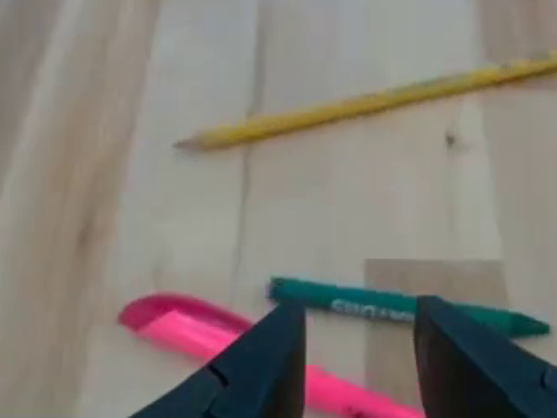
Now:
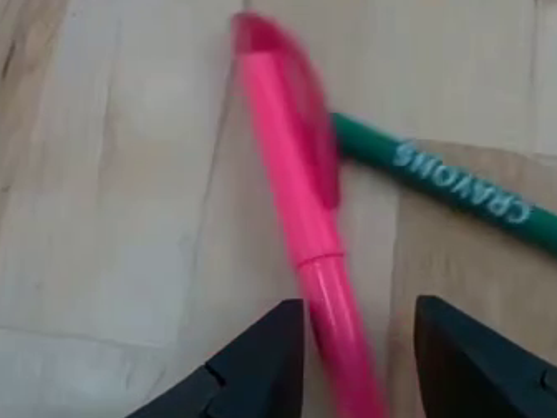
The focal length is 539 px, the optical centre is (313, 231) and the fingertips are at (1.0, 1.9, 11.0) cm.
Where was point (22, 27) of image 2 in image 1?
[92, 207]
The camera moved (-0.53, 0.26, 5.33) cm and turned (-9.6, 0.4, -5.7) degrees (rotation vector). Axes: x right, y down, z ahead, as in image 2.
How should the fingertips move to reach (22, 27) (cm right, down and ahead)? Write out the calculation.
Same point in image 1: (92, 207)
Lens distortion: small
Without the rotation = (92, 207) rotated by (9.6, -0.4, 5.7) degrees = (90, 92)
Disparity in x = 90 - 22 = 68 px
Pixels from centre = 90 - 313 = -223 px
Depth = (focal length * move right - pixels from centre * move ahead) / disparity = (539 * (-0.53) - (-223) * 5.33) / 68 = (-285.67 - (-1188.59)) / 68 = 902.92 / 68 = 13.3 cm
Right of the camera = (x - centre x) * depth / focal length = (22 - 313) * 13.3 / 539 = -7.2 cm
Down from the camera = (y - centre y) * depth / focal length = (27 - 231) * 13.3 / 539 = -5.0 cm
Offset = (right, down, depth) - fingertips = (-7.2, -5.0, 13.3) - (1.0, 1.9, 11.0) = (-8.2, -6.9, 2.3) cm
If I closed now, would that point be between the fingertips? no
